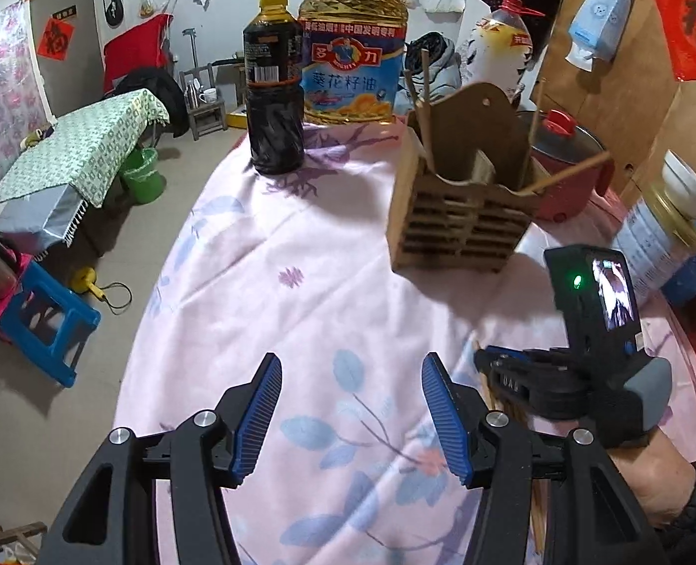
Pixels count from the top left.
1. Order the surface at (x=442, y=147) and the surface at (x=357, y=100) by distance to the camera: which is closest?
the surface at (x=442, y=147)
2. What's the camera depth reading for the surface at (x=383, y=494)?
~203 millimeters
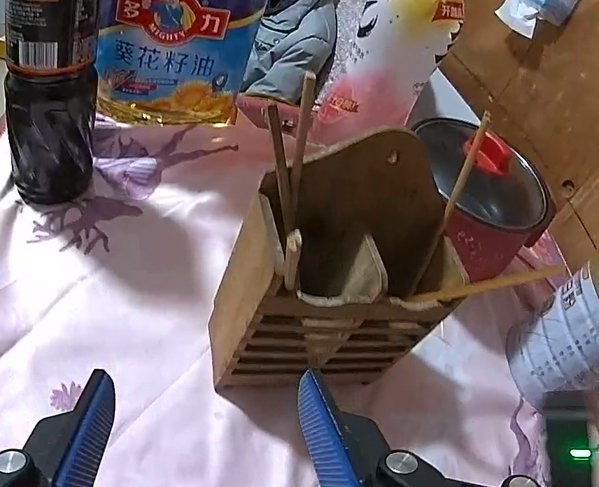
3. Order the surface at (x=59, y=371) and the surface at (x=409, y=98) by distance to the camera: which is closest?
the surface at (x=59, y=371)
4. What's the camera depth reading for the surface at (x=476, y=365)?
~430 millimeters
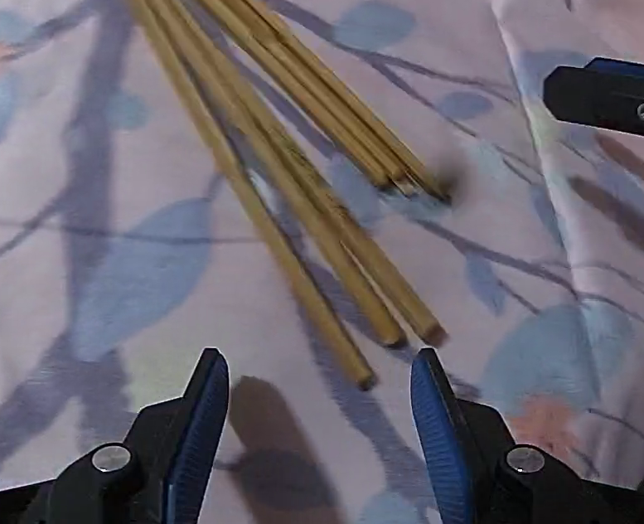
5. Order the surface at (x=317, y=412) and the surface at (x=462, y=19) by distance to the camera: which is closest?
the surface at (x=317, y=412)
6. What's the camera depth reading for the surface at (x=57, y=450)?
~115 millimeters
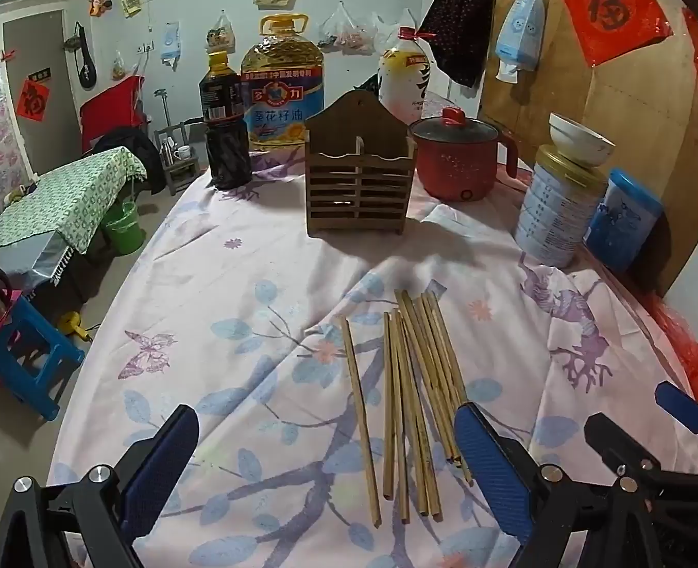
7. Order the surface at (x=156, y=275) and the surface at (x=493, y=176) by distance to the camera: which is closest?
the surface at (x=156, y=275)
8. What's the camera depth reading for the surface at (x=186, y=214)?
~465 millimeters
